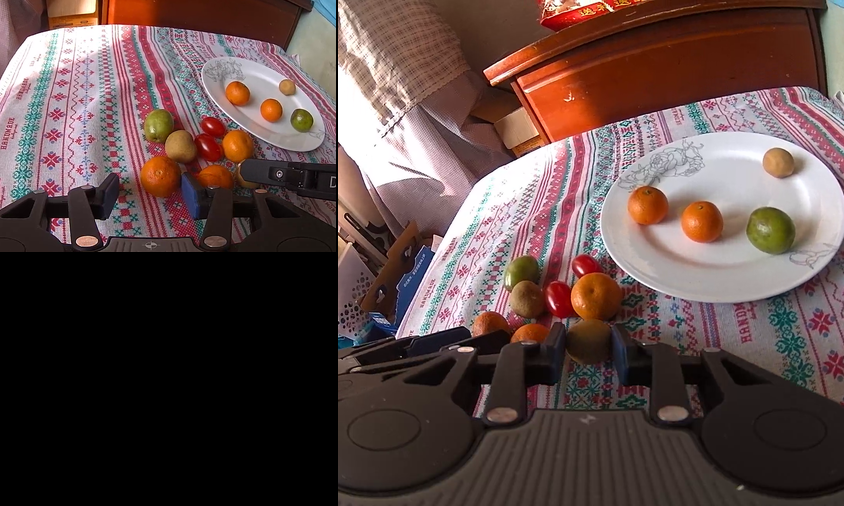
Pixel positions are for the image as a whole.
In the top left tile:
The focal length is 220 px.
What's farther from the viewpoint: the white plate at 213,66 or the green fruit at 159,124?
the white plate
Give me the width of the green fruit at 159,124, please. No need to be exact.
3cm
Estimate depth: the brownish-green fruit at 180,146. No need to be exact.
18cm
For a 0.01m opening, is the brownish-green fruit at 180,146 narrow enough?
no
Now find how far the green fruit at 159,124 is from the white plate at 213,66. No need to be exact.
17cm
